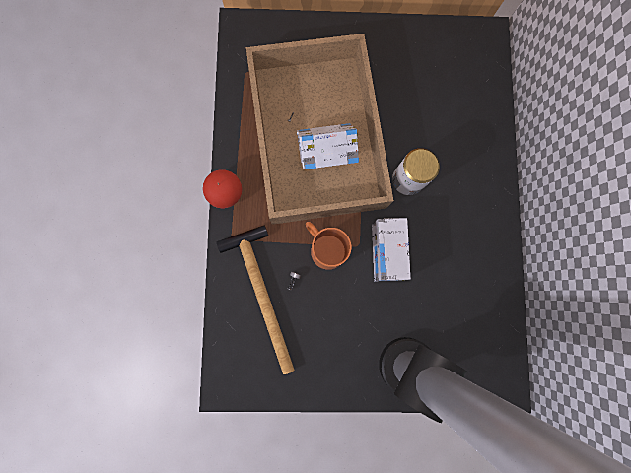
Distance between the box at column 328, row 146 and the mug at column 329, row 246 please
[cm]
I'd say 21.7 centimetres.
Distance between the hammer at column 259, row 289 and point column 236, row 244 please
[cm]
I'd say 10.8 centimetres.
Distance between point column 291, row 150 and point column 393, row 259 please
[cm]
I'd say 34.0 centimetres.
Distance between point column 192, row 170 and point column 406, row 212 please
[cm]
I'd say 106.8 centimetres.
